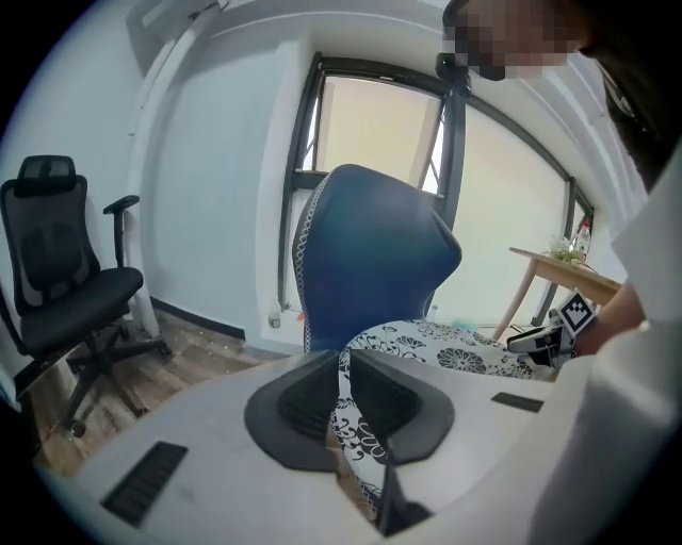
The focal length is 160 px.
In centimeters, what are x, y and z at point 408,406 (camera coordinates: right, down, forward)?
(3.0, 6.1, 5.8)

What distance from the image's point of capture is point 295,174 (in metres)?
0.840

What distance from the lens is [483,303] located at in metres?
1.221

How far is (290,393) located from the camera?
0.202ft

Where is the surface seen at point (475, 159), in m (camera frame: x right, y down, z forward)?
(0.933, -0.796, 0.788)

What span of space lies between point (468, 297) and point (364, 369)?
153.7 centimetres

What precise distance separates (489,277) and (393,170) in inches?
47.81

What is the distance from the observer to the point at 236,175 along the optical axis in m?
0.570

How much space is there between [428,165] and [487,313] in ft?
4.862

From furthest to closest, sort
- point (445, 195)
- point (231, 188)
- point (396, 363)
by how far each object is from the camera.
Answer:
point (445, 195)
point (231, 188)
point (396, 363)

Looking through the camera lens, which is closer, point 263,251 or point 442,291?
point 263,251

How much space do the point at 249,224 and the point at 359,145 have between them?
2.663 feet

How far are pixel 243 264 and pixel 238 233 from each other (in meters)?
0.152

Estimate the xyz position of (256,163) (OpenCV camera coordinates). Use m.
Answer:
(-0.367, -0.469, 0.563)

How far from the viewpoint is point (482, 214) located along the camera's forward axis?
93.4cm

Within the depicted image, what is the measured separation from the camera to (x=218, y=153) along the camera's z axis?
0.528 m

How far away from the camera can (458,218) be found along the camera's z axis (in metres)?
0.940

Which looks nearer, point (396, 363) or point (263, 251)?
point (396, 363)

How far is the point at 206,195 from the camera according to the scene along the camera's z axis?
0.583 meters

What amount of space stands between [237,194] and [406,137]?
1056mm

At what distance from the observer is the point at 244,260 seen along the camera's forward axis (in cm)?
70.7

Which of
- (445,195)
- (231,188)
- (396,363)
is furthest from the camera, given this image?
(445,195)
